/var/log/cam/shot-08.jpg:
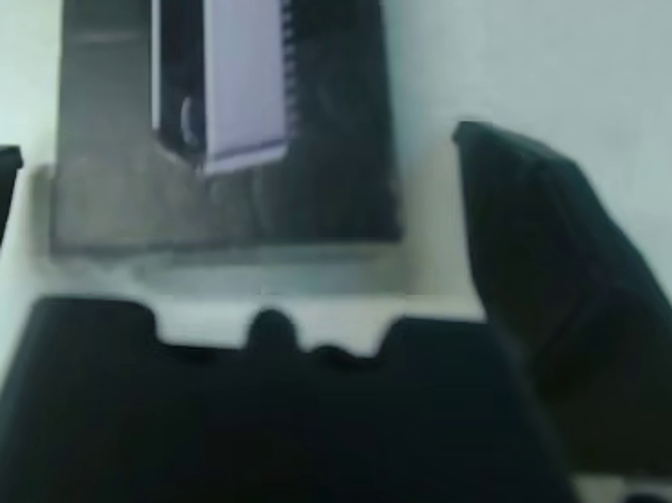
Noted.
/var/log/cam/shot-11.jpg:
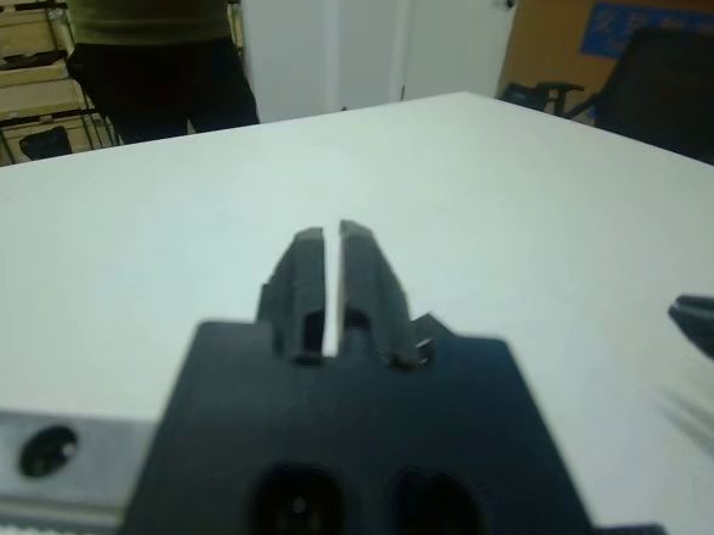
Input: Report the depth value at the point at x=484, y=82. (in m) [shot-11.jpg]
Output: Around 2.552m
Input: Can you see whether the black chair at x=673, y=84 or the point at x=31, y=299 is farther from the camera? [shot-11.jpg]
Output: The black chair at x=673, y=84
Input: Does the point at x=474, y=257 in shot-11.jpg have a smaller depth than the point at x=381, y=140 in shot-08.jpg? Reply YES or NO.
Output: NO
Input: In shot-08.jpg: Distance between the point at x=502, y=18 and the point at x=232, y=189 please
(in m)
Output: Around 0.086m
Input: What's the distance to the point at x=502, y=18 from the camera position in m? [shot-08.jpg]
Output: Around 0.143m
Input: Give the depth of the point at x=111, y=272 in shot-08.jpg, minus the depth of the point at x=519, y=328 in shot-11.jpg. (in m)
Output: -0.157m
